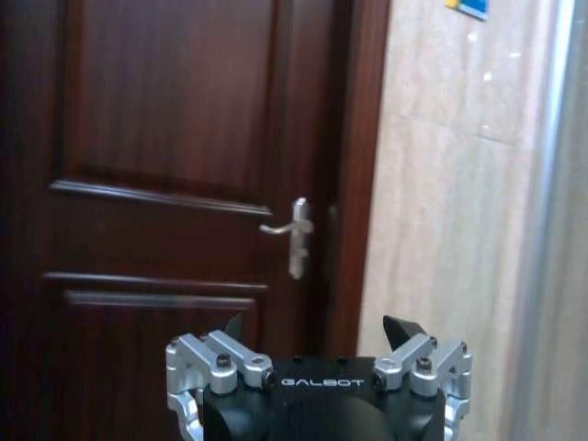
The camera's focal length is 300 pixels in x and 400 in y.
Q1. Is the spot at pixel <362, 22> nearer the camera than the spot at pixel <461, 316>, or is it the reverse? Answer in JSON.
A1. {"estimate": "spot at pixel <362, 22>"}

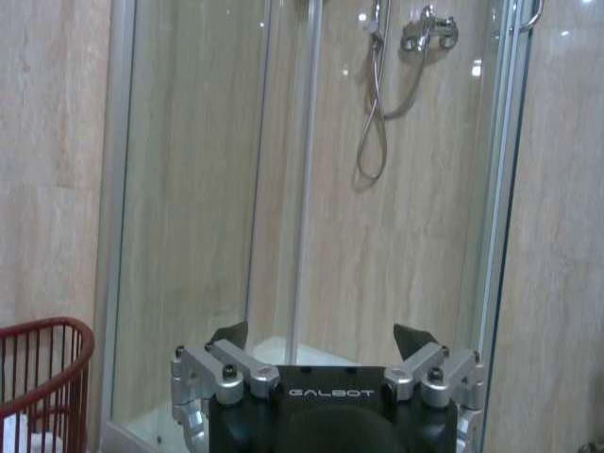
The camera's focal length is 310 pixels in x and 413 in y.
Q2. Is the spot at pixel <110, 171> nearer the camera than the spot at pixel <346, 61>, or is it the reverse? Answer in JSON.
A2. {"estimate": "spot at pixel <110, 171>"}

